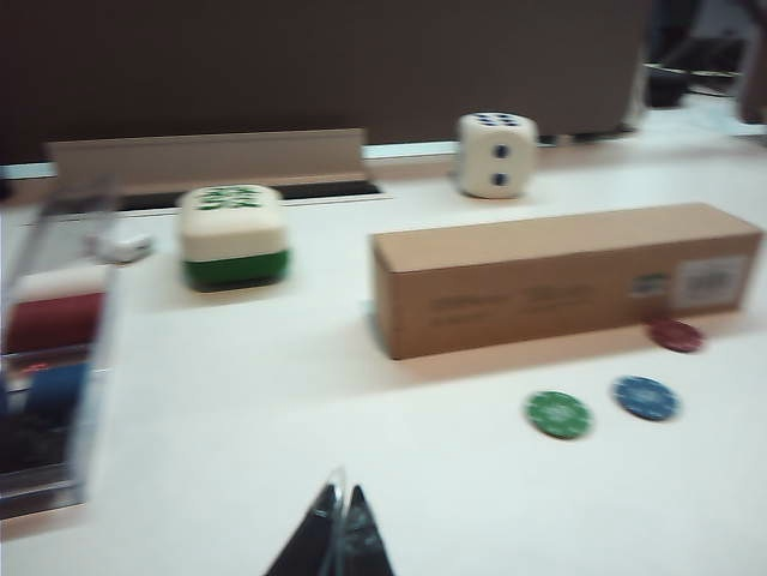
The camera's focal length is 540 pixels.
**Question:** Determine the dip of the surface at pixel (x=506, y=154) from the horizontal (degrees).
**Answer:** ~86°.

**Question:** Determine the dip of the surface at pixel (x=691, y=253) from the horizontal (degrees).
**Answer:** ~86°.

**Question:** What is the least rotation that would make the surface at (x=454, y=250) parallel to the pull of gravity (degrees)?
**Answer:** ~90°.

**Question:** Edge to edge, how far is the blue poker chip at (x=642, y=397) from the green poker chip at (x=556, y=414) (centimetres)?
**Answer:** ~2.5 centimeters.

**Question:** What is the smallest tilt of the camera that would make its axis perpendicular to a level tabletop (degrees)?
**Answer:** ~60°.

